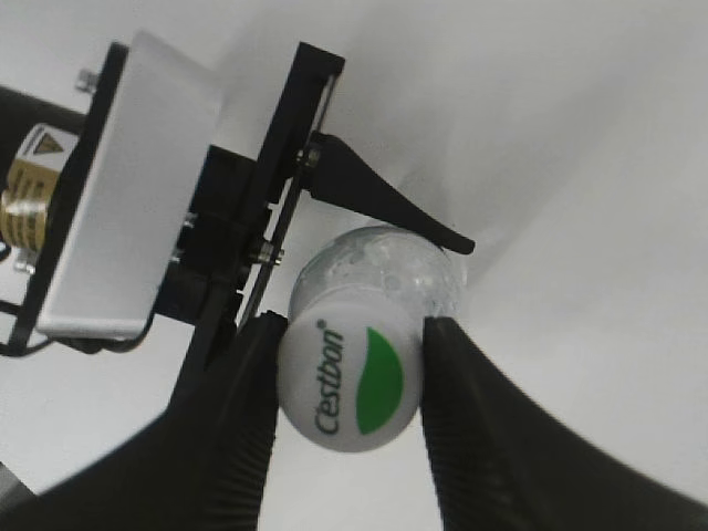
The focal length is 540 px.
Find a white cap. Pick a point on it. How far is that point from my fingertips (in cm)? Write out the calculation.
Where the fingertips would meet: at (351, 359), depth ≈ 12.1 cm
White cap: at (350, 356), depth ≈ 12.1 cm
Forward = object depth - fingertip depth = 12.1 - 12.1 = 0.0 cm
Right of the fingertips ≈ 0.0 cm
Down from the fingertips ≈ -0.1 cm
Straight-line distance = sqrt(forward^2 + right^2 + down^2) = sqrt(0.0^2 + 0.0^2 + (-0.1)^2) = 0.1 cm
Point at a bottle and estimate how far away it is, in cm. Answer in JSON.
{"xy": [365, 295], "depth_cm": 12.4}
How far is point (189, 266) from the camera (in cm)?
19.8
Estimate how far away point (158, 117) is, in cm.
13.5
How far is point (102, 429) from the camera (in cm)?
35.7
